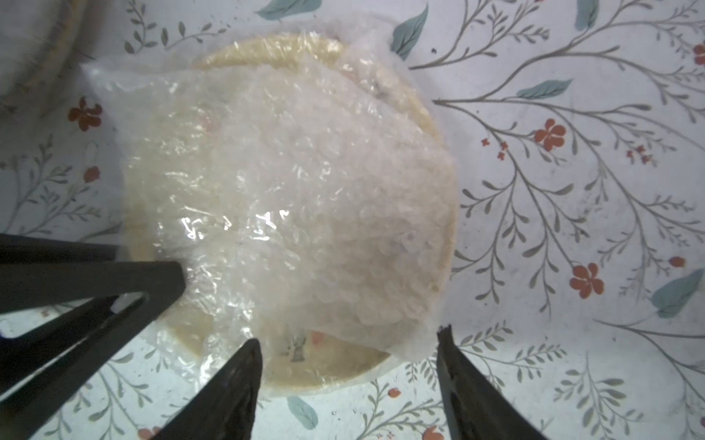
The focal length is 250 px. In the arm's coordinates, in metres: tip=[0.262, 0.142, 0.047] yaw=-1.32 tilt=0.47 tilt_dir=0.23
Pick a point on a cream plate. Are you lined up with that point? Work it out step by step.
Cream plate: at (343, 371)
Going straight down, the gripper lands at: (350, 324)
Error right in the picture ~ -0.003 m
Error up in the picture ~ -0.021 m
Picture right, in the arm's axes = (cos(yaw), sin(yaw)) = (cos(-1.32), sin(-1.32)) = (0.248, -0.969)
Picture up, in the arm's axes = (-sin(yaw), cos(yaw)) = (0.969, 0.248)
Move = error right * picture right + error up * picture up = -0.003 * (0.248, -0.969) + (-0.021) * (0.969, 0.248) = (-0.021, -0.002) m
New position = tip + move = (0.262, 0.142) + (-0.021, -0.002) = (0.241, 0.140) m
Distance to move = sqrt((-0.021)**2 + (-0.002)**2) = 0.021 m
Lined up (within 0.02 m)? 0.021 >= 0.02, so no
